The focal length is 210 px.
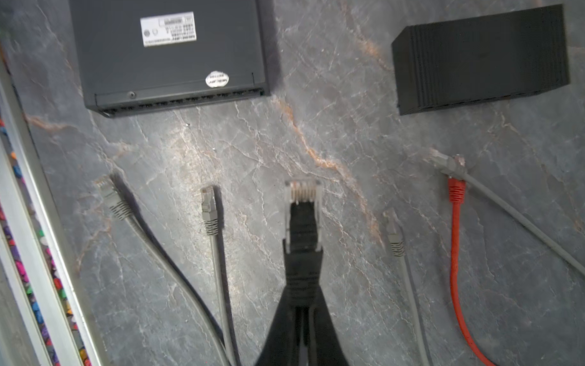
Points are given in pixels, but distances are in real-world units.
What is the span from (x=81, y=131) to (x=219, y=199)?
0.149 meters

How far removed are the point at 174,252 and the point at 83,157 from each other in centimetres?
12.5

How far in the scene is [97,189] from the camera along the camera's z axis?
0.220 metres

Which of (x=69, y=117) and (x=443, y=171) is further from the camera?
(x=69, y=117)

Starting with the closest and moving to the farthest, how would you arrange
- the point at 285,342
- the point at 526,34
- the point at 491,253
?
the point at 285,342
the point at 526,34
the point at 491,253

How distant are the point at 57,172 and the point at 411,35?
35.5 cm

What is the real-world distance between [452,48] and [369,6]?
0.086 m

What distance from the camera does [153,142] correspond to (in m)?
0.215

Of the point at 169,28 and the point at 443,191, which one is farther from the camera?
the point at 443,191

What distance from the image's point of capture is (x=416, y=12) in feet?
0.660

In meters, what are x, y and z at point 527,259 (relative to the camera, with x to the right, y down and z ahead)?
(0.242, 0.074, 0.215)

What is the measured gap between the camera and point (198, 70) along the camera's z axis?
0.607ft

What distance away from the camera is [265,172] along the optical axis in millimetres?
214

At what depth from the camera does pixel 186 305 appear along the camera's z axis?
226mm

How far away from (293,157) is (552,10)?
0.843 feet

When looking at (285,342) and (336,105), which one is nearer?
(285,342)

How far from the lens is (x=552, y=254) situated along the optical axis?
0.215m

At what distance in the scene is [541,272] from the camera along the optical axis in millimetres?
216

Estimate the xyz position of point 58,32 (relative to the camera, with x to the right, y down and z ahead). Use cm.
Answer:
(-22.8, -13.7, 21.2)

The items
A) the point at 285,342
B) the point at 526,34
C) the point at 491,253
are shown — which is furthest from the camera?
the point at 491,253

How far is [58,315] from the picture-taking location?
23.4 cm

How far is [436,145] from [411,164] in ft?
0.102

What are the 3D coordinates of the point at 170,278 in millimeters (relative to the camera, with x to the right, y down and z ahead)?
(-123, 89, 224)
